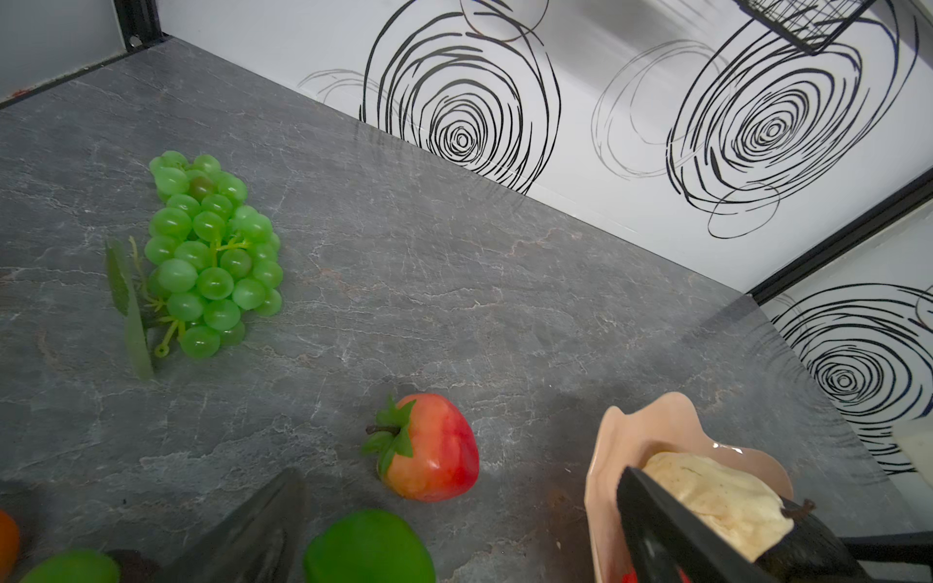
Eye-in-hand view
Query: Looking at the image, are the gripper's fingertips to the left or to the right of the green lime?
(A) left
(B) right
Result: (B)
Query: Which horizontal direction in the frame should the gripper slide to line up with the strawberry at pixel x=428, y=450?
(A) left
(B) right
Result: (A)
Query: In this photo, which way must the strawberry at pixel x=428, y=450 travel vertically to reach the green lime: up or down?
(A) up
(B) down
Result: (B)
